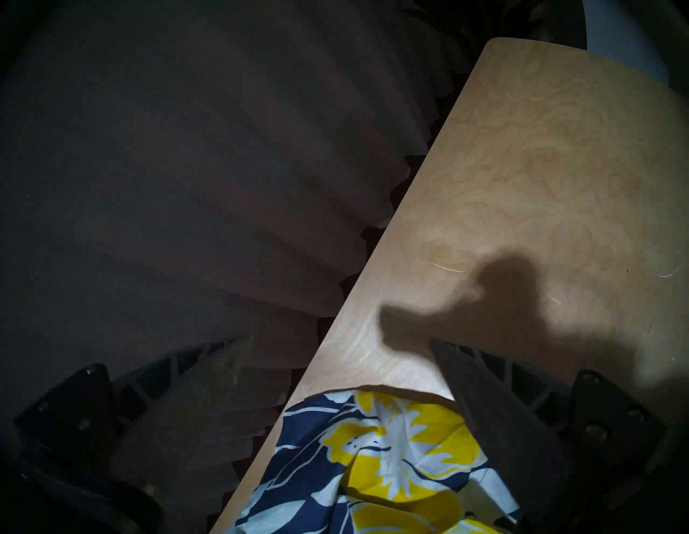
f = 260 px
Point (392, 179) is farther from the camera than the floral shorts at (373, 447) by 33.6 inches.
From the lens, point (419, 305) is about 10.1 inches away.
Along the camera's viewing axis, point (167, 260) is 24.3 inches out.
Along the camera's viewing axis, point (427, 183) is 11.5 inches out.
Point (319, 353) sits 11.7 inches from the camera.
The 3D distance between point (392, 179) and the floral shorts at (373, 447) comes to 40.1 inches.
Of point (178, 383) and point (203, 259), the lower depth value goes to point (178, 383).
